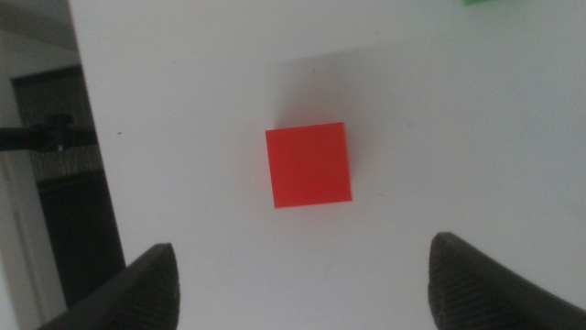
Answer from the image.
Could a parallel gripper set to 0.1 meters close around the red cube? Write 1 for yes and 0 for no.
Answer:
1
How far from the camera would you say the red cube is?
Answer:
0.25 meters
